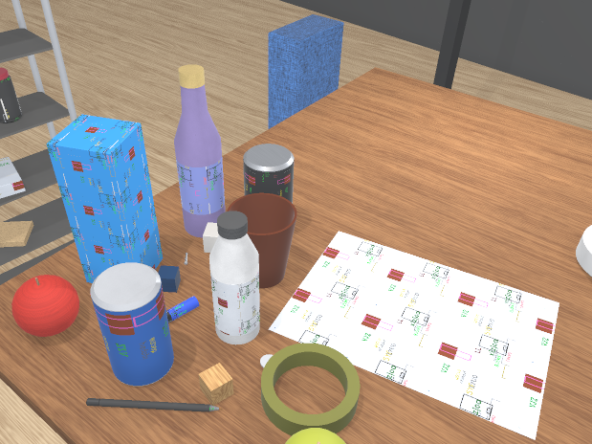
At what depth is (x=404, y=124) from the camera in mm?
1046

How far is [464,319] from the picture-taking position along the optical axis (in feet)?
2.15

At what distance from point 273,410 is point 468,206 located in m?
0.48

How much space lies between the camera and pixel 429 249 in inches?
29.83

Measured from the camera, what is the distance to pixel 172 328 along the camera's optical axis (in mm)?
627

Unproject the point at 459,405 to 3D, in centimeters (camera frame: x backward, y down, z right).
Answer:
(-56.1, 18.9, 16.8)

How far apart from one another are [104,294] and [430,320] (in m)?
0.38

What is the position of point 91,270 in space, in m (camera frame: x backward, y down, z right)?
(-0.666, 0.060, -0.254)

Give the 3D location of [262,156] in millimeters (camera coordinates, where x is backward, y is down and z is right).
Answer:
(-703, -84, -43)

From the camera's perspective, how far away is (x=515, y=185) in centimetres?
89.2

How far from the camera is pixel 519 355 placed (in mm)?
615

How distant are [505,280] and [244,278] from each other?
0.36m

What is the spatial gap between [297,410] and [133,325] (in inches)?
7.34

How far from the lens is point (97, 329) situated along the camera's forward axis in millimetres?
622

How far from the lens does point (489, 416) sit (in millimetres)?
551

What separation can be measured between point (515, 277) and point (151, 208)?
47.4 centimetres

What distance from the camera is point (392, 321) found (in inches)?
25.52

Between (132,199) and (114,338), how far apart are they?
0.17 metres
